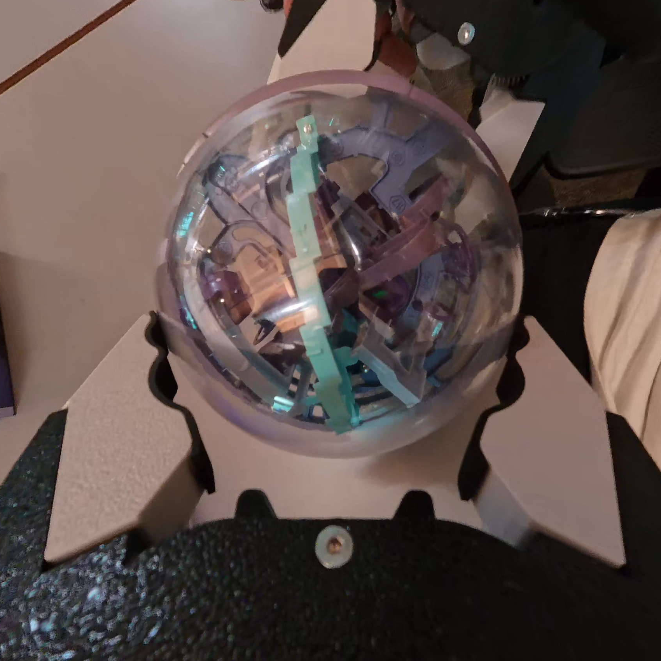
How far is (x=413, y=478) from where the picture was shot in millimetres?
217

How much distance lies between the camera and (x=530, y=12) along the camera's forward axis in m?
0.11

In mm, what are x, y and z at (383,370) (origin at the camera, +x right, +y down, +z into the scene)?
(17, 12, 97)

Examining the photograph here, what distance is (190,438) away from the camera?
7.2cm

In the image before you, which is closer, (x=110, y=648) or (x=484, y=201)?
(x=110, y=648)

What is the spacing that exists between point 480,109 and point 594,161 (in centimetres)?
16.7

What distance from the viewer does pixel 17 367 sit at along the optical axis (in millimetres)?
308

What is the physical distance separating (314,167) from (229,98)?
0.787 ft

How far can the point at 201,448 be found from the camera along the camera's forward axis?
0.234 ft

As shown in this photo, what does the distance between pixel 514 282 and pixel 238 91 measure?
11.16 inches

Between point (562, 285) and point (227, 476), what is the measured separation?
32.4cm

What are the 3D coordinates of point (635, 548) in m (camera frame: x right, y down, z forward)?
(0.052, 0.037, 0.052)

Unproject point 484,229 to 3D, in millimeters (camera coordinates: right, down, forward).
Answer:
(52, -34, 104)

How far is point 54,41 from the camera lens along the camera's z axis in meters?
0.32

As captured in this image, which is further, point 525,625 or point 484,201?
point 484,201

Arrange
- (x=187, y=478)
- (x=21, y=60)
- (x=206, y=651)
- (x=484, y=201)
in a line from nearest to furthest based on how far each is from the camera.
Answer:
1. (x=206, y=651)
2. (x=187, y=478)
3. (x=484, y=201)
4. (x=21, y=60)

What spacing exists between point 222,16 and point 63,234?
24.4cm

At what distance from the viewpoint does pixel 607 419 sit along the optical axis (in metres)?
0.07

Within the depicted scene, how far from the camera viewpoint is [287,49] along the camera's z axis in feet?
0.42

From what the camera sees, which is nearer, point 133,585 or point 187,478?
point 133,585

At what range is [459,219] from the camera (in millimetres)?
103

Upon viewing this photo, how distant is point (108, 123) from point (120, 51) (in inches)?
2.76

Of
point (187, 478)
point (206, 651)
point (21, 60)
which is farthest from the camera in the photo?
point (21, 60)
